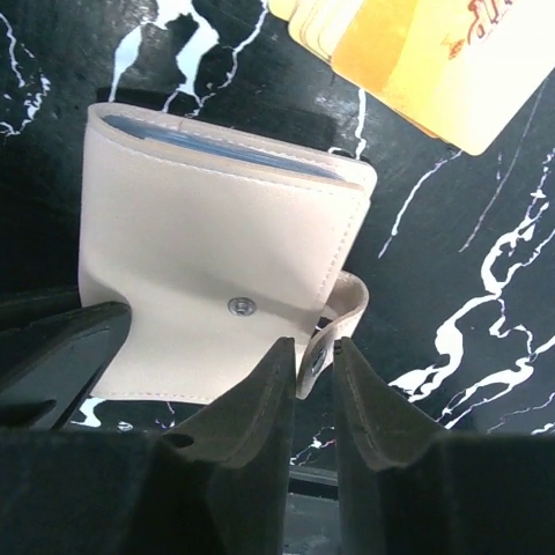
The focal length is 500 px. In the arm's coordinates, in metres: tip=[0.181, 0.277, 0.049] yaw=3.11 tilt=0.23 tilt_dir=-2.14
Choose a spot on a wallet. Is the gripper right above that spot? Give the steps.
Wallet: pixel (224, 213)
Where the gripper would land: (305, 305)
Offset right in the image ≈ -0.022 m
Offset up in the image ≈ 0.036 m
Image right, in the arm's axes = (cos(yaw), sin(yaw)) = (cos(3.11), sin(3.11)) = (-1.000, 0.032)
Image up, in the arm's axes = (-sin(yaw), cos(yaw)) = (-0.032, -1.000)
Move = offset right × image right + offset up × image up = -0.022 × (-1.000, 0.032) + 0.036 × (-0.032, -1.000) = (0.021, -0.037) m
Target = tip + move = (0.181, 0.277) + (0.021, -0.037) = (0.202, 0.240) m
Length of the move = √(0.021² + (-0.037)²) = 0.043 m
Lined up (within 0.02 m)? 0.043 ≥ 0.02, so no
